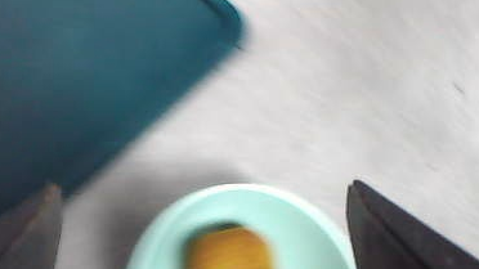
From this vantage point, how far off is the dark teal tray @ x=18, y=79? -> 36.9 cm
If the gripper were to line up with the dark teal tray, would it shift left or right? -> left
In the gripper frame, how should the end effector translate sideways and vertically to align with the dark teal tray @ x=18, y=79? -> 12.0 cm to the left; 7.0 cm down
